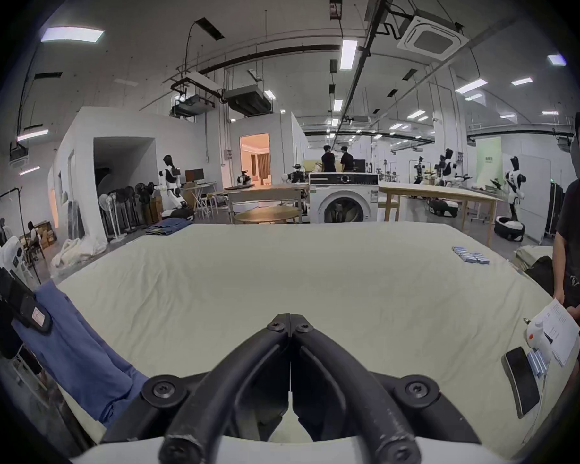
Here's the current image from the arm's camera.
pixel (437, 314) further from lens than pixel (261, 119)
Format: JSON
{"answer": false}

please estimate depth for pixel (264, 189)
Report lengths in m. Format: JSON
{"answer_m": 1.61}

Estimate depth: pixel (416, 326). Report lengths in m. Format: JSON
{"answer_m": 0.27}

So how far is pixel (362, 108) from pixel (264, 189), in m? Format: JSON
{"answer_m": 8.68}

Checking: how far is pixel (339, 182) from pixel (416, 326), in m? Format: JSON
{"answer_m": 1.28}

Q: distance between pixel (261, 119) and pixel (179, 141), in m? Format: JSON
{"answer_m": 2.91}

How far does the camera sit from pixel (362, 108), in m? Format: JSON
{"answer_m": 7.08}

